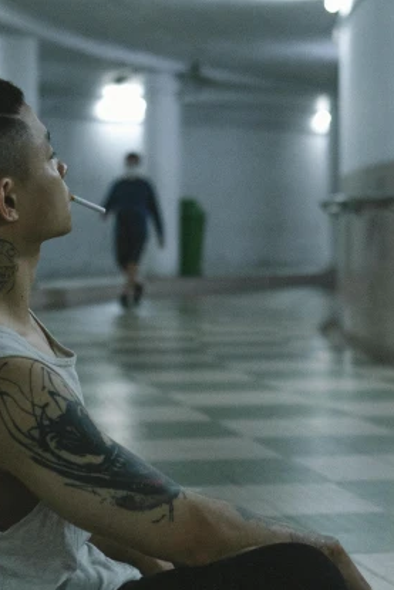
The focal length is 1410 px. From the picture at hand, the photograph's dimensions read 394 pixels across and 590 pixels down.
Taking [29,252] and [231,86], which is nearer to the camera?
[29,252]

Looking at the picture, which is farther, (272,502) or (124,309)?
(124,309)

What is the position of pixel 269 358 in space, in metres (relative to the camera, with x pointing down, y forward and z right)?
(0.55, 12.13, 0.63)

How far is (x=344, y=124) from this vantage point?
1584cm

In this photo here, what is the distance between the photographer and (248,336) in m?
14.8

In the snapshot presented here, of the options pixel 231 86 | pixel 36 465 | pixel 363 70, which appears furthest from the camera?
pixel 231 86

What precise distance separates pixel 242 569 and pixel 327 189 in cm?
3018

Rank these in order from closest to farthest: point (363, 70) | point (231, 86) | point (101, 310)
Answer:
point (363, 70) < point (101, 310) < point (231, 86)

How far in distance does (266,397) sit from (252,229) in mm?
23211

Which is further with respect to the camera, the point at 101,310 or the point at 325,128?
the point at 325,128

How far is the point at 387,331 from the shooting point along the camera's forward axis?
1266 centimetres

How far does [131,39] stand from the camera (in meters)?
22.9

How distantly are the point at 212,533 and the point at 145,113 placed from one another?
984 inches

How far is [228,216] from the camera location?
32147 mm

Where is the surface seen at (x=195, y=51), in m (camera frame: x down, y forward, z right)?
(-4.13, 24.08, -0.03)

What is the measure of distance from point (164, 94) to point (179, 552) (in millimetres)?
24564

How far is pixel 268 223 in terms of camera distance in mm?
32629

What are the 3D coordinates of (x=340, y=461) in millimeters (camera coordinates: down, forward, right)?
(805, 6789, 695)

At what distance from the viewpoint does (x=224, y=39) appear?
22424 millimetres

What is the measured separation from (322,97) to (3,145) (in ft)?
94.3

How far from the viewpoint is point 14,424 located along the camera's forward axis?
254cm

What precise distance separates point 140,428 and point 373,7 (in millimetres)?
7495

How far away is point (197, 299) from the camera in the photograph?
23176 mm
